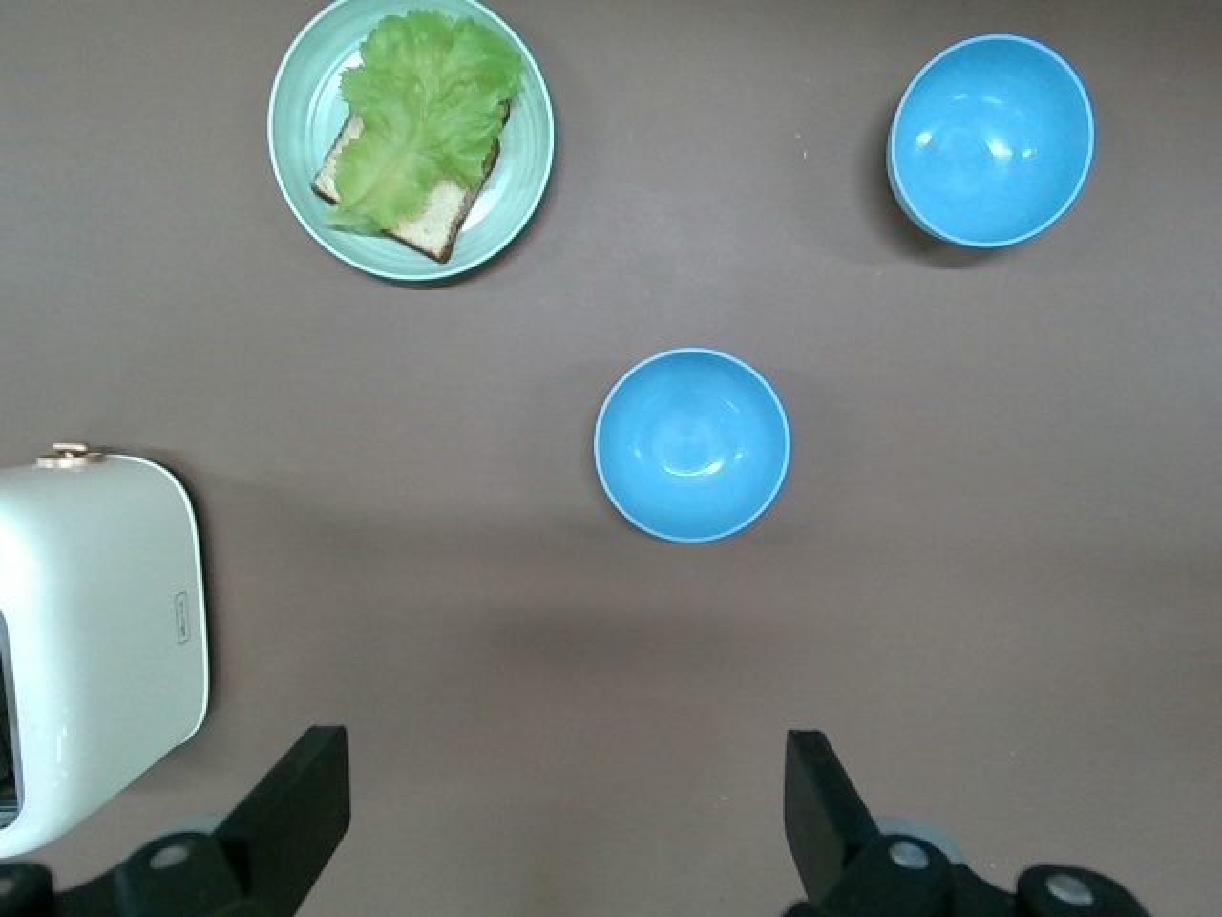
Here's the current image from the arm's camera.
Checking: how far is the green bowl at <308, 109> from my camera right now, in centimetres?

51.8 cm

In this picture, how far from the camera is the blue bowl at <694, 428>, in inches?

21.2 in

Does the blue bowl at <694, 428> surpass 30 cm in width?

no

